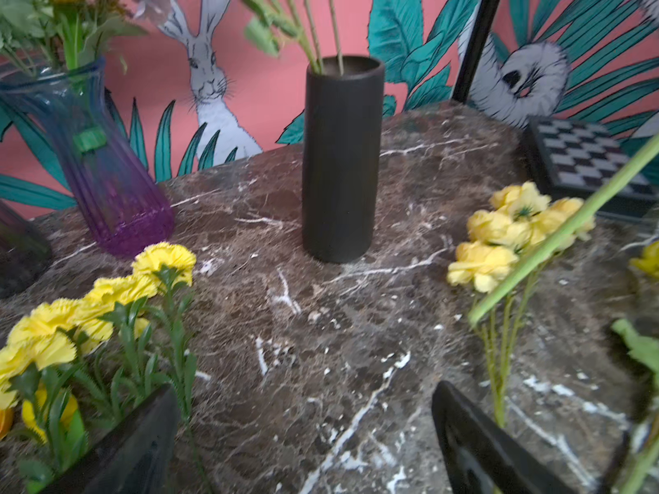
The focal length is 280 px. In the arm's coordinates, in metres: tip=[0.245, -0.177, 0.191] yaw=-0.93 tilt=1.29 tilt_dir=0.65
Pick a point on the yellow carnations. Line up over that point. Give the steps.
Yellow carnations: pixel (55, 317)
Where the gripper would land: (307, 488)
Gap right in the picture ≈ -0.247 m
Gap up in the picture ≈ 0.117 m
Picture right, in the arm's axes = (cos(yaw), sin(yaw)) = (cos(-0.93), sin(-0.93)) = (0.598, -0.802)
Picture up, in the arm's axes = (-sin(yaw), cos(yaw)) = (0.802, 0.598)
Move = gap right × picture right + gap up × picture up = -0.247 × (0.598, -0.802) + 0.117 × (0.802, 0.598) = (-0.054, 0.268) m
New position = tip + move = (0.245, -0.177) + (-0.054, 0.268) = (0.191, 0.091) m
Length of the move = √((-0.054)² + 0.268²) = 0.273 m
Lined up to begin with (within 0.02 m)? 0.273 ≥ 0.02, so no
